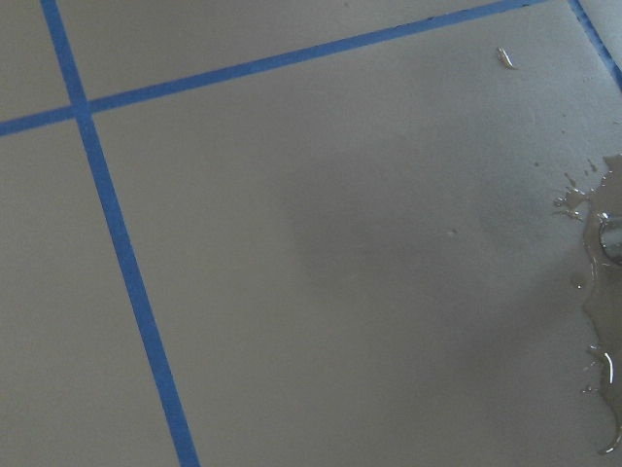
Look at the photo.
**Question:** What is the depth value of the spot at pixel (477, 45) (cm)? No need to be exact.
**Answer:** Its depth is about 36 centimeters.

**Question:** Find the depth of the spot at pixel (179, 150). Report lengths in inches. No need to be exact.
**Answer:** I'd say 12 inches.

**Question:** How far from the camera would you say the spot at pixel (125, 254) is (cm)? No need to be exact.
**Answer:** Its depth is about 28 centimeters.

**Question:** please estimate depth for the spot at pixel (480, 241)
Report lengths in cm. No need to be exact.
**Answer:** That's 32 centimeters.

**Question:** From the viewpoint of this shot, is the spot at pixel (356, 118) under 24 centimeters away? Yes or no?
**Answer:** no

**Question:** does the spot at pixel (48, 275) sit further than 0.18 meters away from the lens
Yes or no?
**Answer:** yes

